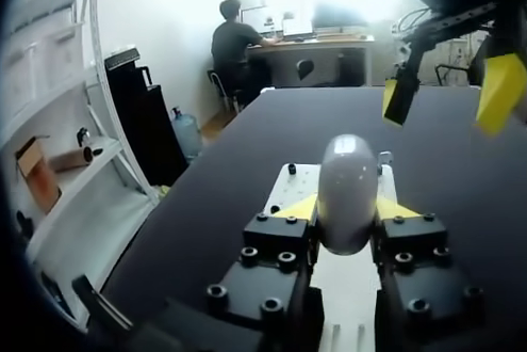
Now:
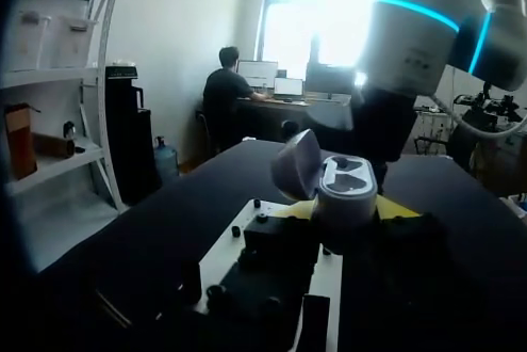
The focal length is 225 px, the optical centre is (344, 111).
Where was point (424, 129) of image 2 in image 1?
[441, 55]
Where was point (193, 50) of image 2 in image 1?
[192, 13]
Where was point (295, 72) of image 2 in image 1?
[302, 12]
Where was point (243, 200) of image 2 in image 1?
[276, 165]
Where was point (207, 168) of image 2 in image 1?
[229, 134]
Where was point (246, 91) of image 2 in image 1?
[255, 38]
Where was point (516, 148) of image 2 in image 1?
out of view
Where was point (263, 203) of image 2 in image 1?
[299, 167]
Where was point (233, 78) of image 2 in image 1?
[239, 29]
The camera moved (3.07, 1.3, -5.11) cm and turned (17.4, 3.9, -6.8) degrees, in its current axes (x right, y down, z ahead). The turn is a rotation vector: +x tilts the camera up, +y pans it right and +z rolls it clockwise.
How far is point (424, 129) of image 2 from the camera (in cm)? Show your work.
Match in image 1: (441, 55)
Lens distortion: too large to triangulate
Depth ≈ 232.9 cm
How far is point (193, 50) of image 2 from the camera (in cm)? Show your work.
Match in image 1: (192, 13)
Lens distortion: too large to triangulate
Depth ≈ 184.6 cm
